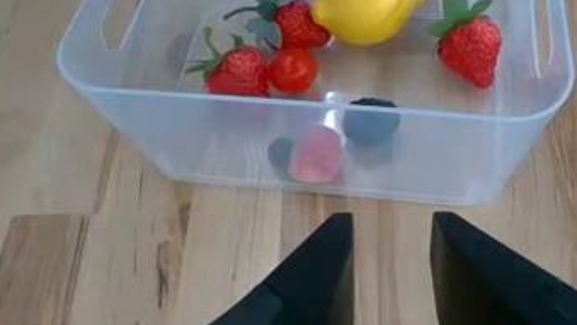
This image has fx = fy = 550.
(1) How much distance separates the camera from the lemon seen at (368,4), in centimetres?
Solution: 27.1 cm
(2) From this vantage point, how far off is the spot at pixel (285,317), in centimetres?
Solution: 6.7 cm
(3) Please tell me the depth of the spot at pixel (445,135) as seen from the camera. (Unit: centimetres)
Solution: 20.6 cm
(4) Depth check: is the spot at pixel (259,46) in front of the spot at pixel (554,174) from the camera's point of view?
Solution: no
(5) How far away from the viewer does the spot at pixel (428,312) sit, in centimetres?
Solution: 23.4 cm
